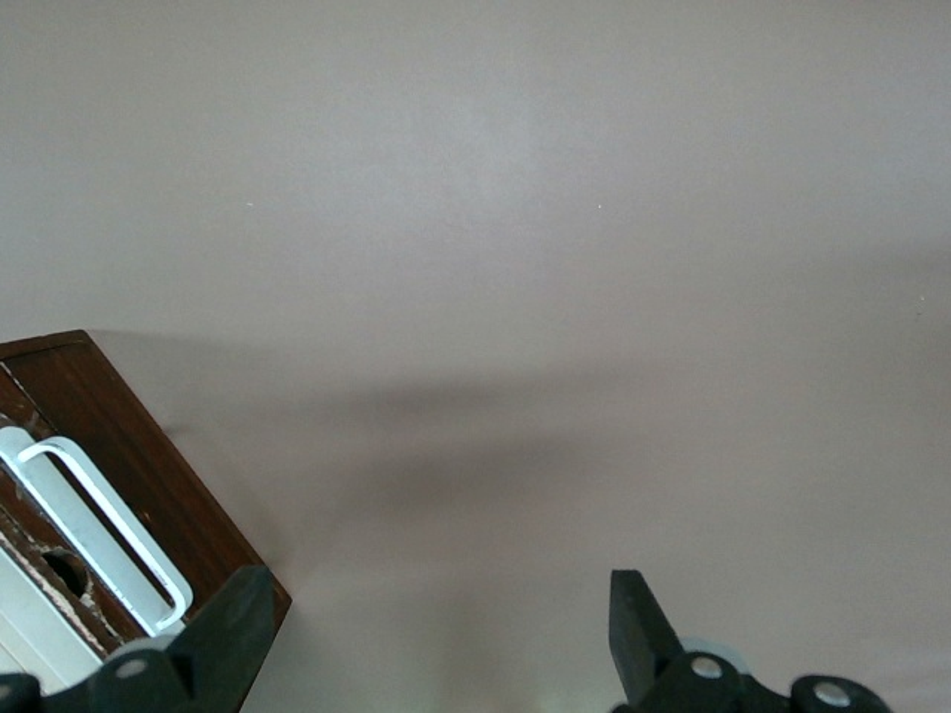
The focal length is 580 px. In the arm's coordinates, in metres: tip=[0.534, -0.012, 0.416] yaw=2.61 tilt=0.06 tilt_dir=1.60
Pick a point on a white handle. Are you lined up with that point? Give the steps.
White handle: at (21, 452)
Where the gripper would land: (450, 325)
Gap right in the image ≈ -0.309 m
Gap up in the image ≈ -0.062 m
Image right, in the arm's axes = (cos(yaw), sin(yaw)) = (cos(2.61), sin(2.61)) = (-0.862, 0.507)
Image up, in the arm's axes = (-sin(yaw), cos(yaw)) = (-0.507, -0.862)
Move = gap right × image right + gap up × image up = -0.309 × (-0.862, 0.507) + (-0.062) × (-0.507, -0.862) = (0.298, -0.103) m
New position = tip + move = (0.534, -0.012) + (0.298, -0.103) = (0.832, -0.115) m
Distance to move = √(0.298² + (-0.103)²) = 0.315 m
Lined up (within 0.02 m)? 0.315 ≥ 0.02, so no
